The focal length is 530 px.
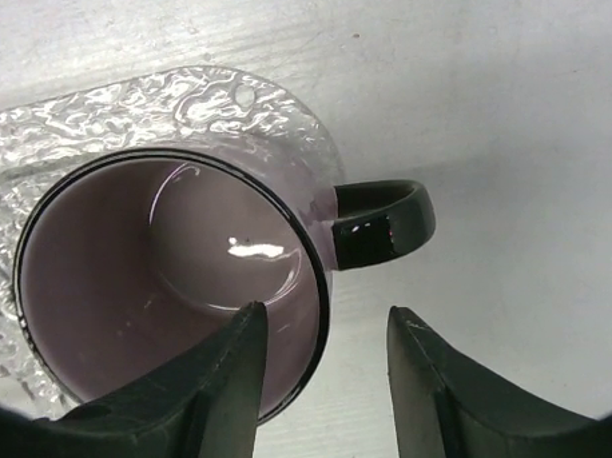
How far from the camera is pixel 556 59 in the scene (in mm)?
206

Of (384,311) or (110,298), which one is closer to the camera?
(110,298)

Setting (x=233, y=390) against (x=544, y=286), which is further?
(x=544, y=286)

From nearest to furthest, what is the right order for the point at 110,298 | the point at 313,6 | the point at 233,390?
the point at 233,390, the point at 110,298, the point at 313,6

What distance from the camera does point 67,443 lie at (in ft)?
0.141

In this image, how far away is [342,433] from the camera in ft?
0.834

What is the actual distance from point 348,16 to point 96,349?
5.99 inches

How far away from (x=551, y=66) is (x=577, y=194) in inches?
2.14

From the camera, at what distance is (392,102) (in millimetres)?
214

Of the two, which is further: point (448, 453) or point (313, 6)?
point (313, 6)

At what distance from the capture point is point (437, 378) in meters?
0.088

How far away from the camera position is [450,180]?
220mm

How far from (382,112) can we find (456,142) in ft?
0.108

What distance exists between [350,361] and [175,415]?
18.1 centimetres

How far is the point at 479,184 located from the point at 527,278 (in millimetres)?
49

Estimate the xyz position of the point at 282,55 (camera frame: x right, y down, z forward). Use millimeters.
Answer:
(-9, -69, 213)

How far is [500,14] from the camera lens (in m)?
0.203

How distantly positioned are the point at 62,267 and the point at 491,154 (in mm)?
166

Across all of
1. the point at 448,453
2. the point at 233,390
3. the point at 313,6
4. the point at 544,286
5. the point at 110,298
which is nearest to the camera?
the point at 448,453

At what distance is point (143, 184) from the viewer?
201 mm

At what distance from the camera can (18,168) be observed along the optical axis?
9.14 inches

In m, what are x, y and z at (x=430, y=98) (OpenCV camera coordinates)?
(0.051, -0.053, 0.213)

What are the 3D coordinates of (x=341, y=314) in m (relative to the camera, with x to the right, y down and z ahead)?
(0.016, 0.039, 0.239)
